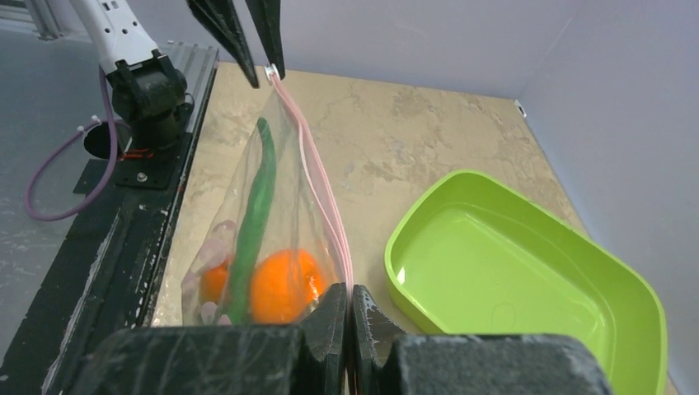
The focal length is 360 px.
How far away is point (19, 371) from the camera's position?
0.358 metres

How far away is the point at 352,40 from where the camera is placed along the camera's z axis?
773mm

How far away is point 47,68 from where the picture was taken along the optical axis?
2.050 ft

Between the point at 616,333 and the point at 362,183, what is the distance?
44.3cm

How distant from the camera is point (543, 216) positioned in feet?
1.829

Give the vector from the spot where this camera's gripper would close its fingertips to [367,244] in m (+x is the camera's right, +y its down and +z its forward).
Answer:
(0.020, 0.029, 0.400)

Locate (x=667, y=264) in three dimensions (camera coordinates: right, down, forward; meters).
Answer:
(0.478, 0.096, 0.543)

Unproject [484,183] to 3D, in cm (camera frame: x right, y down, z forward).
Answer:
(20.9, -3.1, 58.0)

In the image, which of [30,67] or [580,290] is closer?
[580,290]

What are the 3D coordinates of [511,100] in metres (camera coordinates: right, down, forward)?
(0.394, -0.257, 0.902)

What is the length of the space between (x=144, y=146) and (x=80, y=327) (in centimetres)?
27.5

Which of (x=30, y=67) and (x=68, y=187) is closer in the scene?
(x=68, y=187)

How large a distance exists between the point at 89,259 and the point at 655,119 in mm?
855

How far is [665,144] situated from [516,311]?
1.174 ft

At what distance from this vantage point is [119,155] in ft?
1.774

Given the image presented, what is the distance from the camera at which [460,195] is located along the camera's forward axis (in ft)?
1.960

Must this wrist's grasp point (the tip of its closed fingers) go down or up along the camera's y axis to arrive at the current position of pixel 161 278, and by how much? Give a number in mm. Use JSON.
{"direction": "down", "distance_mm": 62}

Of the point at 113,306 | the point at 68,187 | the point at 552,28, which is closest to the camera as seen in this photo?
the point at 113,306

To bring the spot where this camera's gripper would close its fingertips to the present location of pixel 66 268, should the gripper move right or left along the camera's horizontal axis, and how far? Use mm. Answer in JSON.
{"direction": "left", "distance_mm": 348}

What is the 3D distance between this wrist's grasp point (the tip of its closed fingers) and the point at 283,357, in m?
0.109

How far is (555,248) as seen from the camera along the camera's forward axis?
57.0cm

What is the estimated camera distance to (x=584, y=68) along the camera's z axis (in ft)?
2.361

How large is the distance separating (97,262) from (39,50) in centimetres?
48.5

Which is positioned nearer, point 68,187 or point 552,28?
point 68,187

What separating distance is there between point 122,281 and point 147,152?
8.34 inches

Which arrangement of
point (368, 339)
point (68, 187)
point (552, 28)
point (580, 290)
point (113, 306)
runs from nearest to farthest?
point (368, 339)
point (113, 306)
point (68, 187)
point (580, 290)
point (552, 28)

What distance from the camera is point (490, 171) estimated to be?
71.3 centimetres
